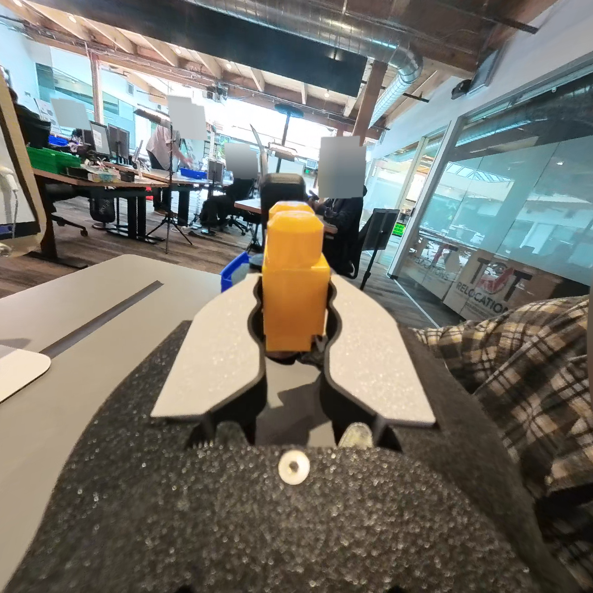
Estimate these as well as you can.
farther from camera: the spot at (528, 52) or the spot at (5, 285)?
Answer: the spot at (528, 52)
How much distance separates the camera from the spot at (30, 190) in feet?
Answer: around 1.0ft
Is the spot at (527, 216) farther from the camera than the spot at (495, 514), or is it the other way around?
Answer: the spot at (527, 216)
quick q: the spot at (205, 212) under 6ft from the cam? Write 1 for yes and 0 for no.
Answer: 0
Estimate the distance from the camera to the spot at (167, 23). Measure in feet.
Answer: around 10.9ft
